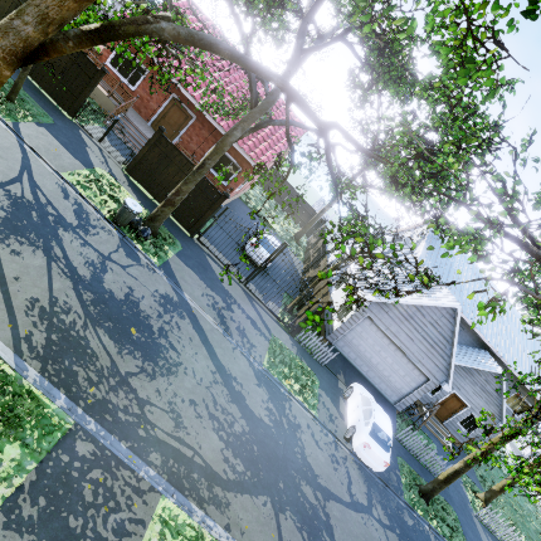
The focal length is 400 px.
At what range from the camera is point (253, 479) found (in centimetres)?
1053

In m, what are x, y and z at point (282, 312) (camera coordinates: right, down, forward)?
(0.63, 2.17, 20.41)

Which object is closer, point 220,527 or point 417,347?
point 220,527

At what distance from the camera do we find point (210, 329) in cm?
1437

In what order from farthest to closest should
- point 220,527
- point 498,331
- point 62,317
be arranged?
point 498,331 → point 62,317 → point 220,527

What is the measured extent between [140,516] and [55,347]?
12.8 feet

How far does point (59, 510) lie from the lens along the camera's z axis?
6549 millimetres

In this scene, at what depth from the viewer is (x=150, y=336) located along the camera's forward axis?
11.5 meters

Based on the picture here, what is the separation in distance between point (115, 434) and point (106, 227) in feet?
25.4

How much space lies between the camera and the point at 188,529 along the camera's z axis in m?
8.11

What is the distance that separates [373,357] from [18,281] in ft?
55.5

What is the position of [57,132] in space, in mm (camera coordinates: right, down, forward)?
(-8195, -5283, 15864)

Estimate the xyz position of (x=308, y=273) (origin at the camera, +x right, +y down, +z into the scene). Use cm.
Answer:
(262, 25, 2704)

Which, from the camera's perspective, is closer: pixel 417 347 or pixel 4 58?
pixel 4 58

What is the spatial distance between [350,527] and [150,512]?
289 inches

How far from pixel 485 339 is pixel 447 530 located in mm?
14496

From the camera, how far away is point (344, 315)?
21726mm

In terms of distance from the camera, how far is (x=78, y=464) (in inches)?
290

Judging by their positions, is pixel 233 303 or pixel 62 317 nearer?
pixel 62 317

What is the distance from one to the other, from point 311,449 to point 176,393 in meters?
5.73

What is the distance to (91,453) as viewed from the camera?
772 centimetres

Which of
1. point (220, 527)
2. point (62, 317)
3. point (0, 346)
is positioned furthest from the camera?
point (62, 317)

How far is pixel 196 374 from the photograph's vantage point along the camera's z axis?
11898 millimetres
